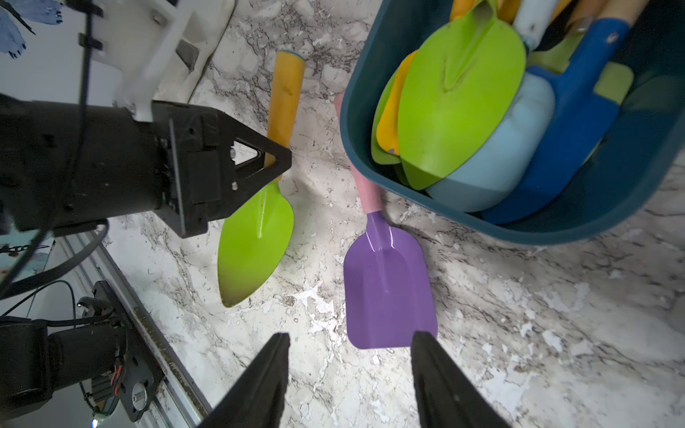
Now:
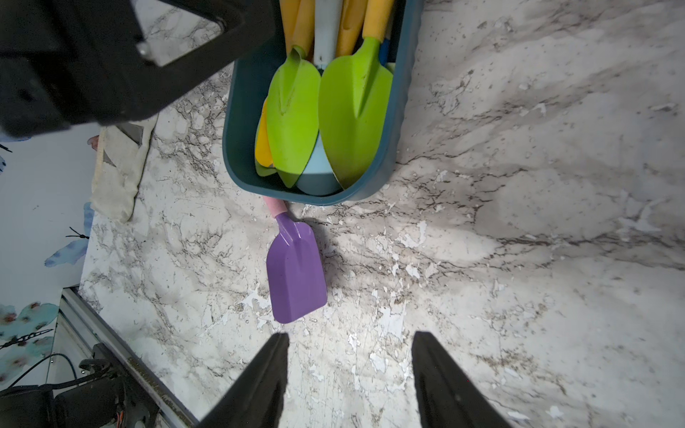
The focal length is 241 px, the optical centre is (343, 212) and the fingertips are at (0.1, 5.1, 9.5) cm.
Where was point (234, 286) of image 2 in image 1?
[287, 275]
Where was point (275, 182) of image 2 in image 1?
[388, 174]
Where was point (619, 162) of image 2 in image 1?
out of view
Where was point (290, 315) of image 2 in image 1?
[369, 340]
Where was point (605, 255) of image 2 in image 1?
out of view
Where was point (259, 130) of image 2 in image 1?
[388, 98]
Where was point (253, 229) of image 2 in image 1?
[326, 216]
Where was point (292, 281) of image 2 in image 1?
[374, 297]
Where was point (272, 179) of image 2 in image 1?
[385, 170]
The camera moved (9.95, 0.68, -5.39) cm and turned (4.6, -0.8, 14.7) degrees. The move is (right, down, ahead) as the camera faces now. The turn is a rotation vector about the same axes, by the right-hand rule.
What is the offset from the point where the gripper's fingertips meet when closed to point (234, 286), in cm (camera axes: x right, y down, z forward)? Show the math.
Match in image 1: (287, 275)
Lens distortion: small
Without the rotation = (287, 275) rotated by (-4.6, 0.8, -14.7) degrees = (310, 308)
Shift in x = 310 - 234 = 76 px
Pixels from centre = 310 - 343 = -33 px
Depth = (focal length * move right - pixels from centre * move ahead) / shift = (241 * 9.95 - (-33) * (-5.39)) / 76 = (2397.95 - 177.87) / 76 = 2220.08 / 76 = 29.2 cm
Right of the camera ≈ -13.2 cm
Down from the camera ≈ 8.4 cm
Offset = (right, down, depth) - fingertips = (-13.2, 8.4, 29.2) - (0.1, 5.1, 9.5) = (-13.3, 3.3, 19.7) cm
Between the fingers? no
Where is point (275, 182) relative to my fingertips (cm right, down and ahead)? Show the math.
Match in image 1: (388, 174)
Lens distortion: small
Without the rotation = (388, 174) rotated by (-4.6, 0.8, -14.7) degrees = (382, 183)
Shift in x = 382 - 275 = 107 px
Pixels from centre = 382 - 343 = 39 px
Depth = (focal length * move right - pixels from centre * move ahead) / shift = (241 * 9.95 - 39 * (-5.39)) / 107 = (2397.95 - (-210.21)) / 107 = 2608.16 / 107 = 24.4 cm
Right of the camera = (x - centre x) * depth / focal length = (275 - 343) * 24.4 / 241 = -6.9 cm
Down from the camera = (y - centre y) * depth / focal length = (182 - 212) * 24.4 / 241 = -3.0 cm
Offset = (right, down, depth) - fingertips = (-6.9, -3.0, 24.4) - (0.1, 5.1, 9.5) = (-7.0, -8.1, 14.9) cm
Between the fingers? no
